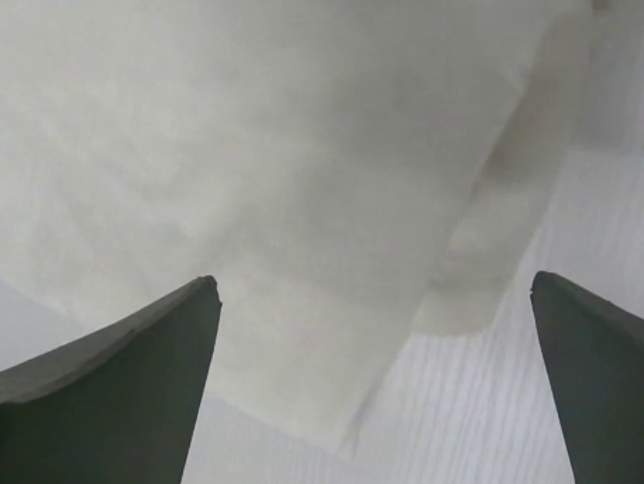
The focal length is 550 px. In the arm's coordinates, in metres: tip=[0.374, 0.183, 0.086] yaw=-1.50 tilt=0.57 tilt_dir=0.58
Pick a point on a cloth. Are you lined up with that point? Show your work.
Cloth: at (251, 82)
Where the gripper would land: (435, 190)
Offset right in the image ≈ -0.076 m
Offset up in the image ≈ 0.040 m
Image right, in the arm's axes = (cos(yaw), sin(yaw)) = (cos(-1.50), sin(-1.50)) = (0.071, -0.997)
Image up, in the arm's axes = (-sin(yaw), cos(yaw)) = (0.997, 0.071)
Move = offset right * image right + offset up * image up = -0.076 * (0.071, -0.997) + 0.040 * (0.997, 0.071) = (0.034, 0.079) m
Goal = tip + move = (0.374, 0.183) + (0.034, 0.079) = (0.408, 0.262) m
Length of the move = sqrt(0.034^2 + 0.079^2) = 0.086 m
Lined up (within 0.02 m)? 0.086 >= 0.02, so no
